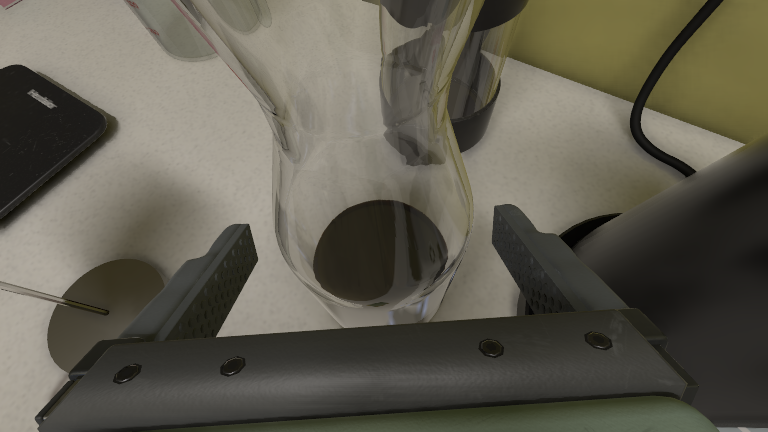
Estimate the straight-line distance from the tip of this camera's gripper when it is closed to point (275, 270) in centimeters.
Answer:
15.0

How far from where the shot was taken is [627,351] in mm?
65

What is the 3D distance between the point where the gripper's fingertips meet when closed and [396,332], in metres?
0.092

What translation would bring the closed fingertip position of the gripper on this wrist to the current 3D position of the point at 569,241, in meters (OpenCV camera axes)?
(0.145, 0.011, 0.101)

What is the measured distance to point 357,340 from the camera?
72 millimetres

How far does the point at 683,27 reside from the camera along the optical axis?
0.278 metres

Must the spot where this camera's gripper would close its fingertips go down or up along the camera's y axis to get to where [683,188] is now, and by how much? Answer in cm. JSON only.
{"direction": "up", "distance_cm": 2.0}

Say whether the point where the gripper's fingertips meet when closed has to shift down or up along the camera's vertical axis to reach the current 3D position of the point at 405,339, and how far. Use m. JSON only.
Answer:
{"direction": "down", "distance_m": 0.017}

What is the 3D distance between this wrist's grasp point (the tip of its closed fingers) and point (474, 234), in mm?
150

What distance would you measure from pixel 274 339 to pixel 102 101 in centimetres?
43.6

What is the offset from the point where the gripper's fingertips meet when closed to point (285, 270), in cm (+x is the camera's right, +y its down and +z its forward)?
(-7.4, 3.6, 11.9)

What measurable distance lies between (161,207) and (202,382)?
11.84 inches

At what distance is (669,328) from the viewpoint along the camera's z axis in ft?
0.453

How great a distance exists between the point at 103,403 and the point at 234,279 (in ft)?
0.258

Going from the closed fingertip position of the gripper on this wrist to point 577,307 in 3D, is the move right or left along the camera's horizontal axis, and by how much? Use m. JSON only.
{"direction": "right", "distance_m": 0.058}

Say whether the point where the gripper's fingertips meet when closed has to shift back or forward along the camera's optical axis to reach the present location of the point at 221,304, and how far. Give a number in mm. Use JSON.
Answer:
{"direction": "back", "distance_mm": 37}

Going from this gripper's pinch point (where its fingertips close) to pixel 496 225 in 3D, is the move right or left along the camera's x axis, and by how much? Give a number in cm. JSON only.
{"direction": "right", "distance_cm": 5.5}

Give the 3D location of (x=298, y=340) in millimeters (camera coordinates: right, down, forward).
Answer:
(-18, 26, 73)

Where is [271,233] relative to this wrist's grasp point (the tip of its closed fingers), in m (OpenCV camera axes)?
(-0.090, 0.007, 0.134)

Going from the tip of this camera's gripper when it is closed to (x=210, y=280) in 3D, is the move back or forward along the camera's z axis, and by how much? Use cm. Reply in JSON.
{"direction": "back", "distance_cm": 4.2}
